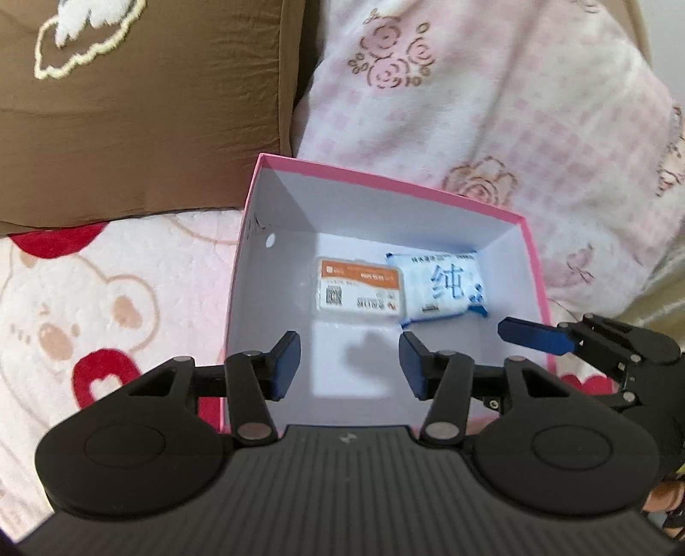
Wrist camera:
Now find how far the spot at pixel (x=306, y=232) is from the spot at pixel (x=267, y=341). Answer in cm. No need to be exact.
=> 12 cm
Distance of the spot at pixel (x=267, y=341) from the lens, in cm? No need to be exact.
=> 29 cm
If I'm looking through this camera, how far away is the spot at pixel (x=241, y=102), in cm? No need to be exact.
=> 23 cm
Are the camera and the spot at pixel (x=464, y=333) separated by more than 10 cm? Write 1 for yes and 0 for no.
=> 1
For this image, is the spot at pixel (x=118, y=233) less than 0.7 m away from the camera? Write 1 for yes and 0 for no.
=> 1
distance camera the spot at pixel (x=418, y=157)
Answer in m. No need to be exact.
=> 0.29 m
